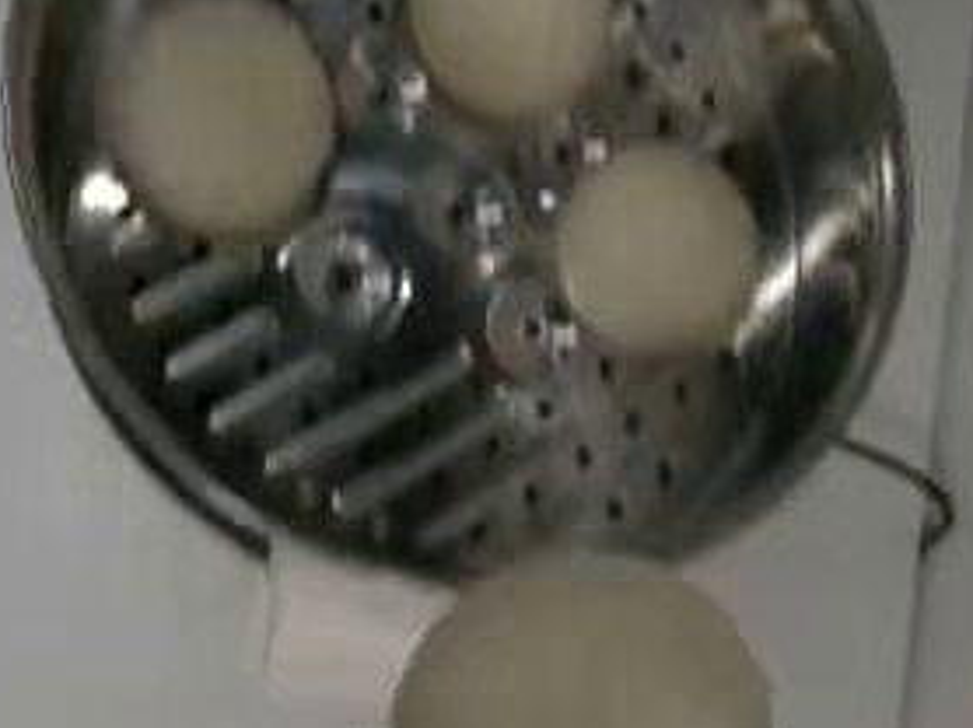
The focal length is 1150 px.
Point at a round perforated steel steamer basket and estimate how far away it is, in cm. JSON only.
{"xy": [355, 372], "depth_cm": 41.0}
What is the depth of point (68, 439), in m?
0.52
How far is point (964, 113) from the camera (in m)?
0.68
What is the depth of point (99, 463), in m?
0.52
